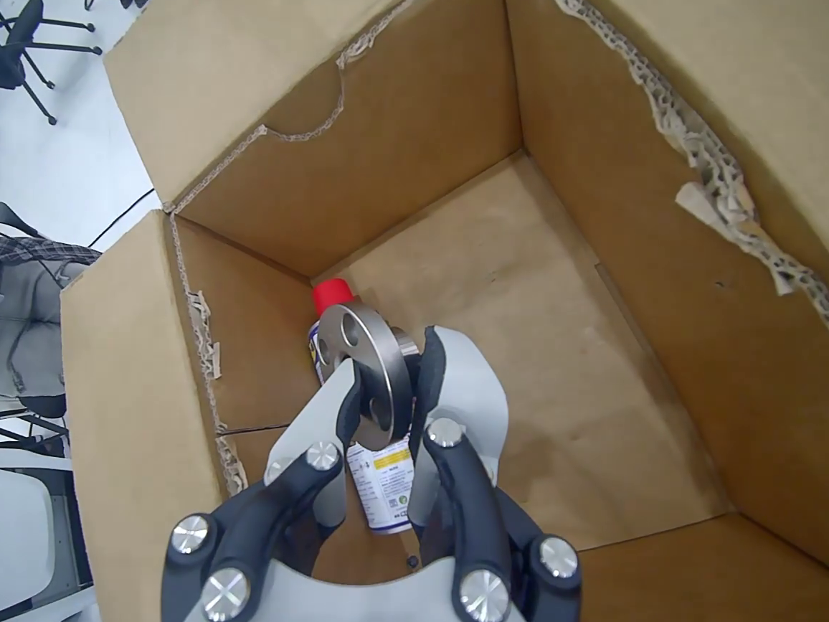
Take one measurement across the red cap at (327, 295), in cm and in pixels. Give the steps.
True size ~ 3.1 cm
Endpoints: (314, 303), (347, 285)
Apparent size = sqrt((347 - 314)**2 + (303 - 285)**2) = 38 px
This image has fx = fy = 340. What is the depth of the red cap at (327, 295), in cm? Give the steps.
Depth = focal length * true size / apparent size = 340 * 3.1 / 38 = 27.7 cm
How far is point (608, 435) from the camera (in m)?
0.228
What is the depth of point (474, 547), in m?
0.064
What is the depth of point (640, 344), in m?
0.225
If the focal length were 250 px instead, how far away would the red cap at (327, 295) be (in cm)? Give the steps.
Depth = focal length * true size / apparent size = 250 * 3.1 / 38 = 20.4 cm
